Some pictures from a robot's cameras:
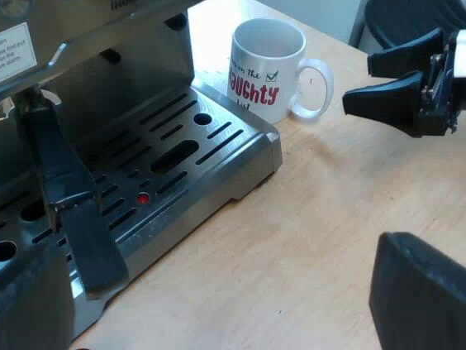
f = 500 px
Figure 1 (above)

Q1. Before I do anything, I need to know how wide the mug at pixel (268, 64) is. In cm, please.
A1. 10.8 centimetres.

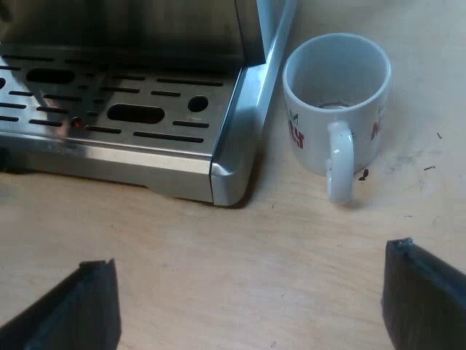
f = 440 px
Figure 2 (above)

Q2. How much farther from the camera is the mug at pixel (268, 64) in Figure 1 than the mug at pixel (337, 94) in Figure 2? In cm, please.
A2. 10.4 centimetres.

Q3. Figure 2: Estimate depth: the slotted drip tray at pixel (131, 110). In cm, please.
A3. 41.8 centimetres.

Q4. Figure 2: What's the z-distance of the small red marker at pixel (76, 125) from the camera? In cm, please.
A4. 41.6 centimetres.

